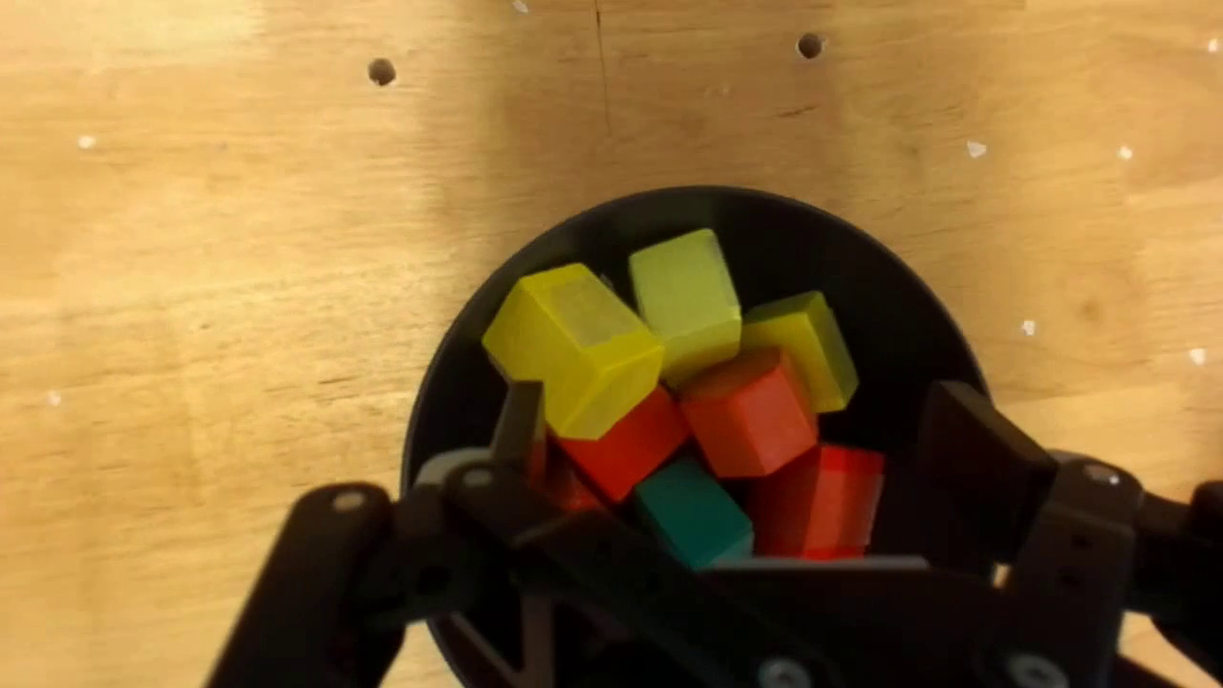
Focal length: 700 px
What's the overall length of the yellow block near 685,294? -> 1.6 inches
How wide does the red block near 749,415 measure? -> 1.4 inches
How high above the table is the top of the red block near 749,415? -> 2.4 inches
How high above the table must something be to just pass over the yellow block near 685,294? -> 2.2 inches
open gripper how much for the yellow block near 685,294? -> 1.1 inches
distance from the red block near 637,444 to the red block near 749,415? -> 1.4 inches
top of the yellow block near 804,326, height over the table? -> 2.1 inches
